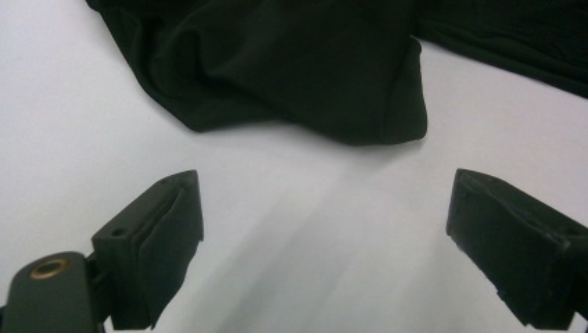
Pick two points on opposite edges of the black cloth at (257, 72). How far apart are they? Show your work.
Real size ≈ 16.9 cm
Edge pixels: (135, 72), (419, 72)
Size in the image = 419 - 135 = 284 px
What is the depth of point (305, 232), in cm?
14.1
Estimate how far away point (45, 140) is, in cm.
16.0
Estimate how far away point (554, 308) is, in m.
0.062
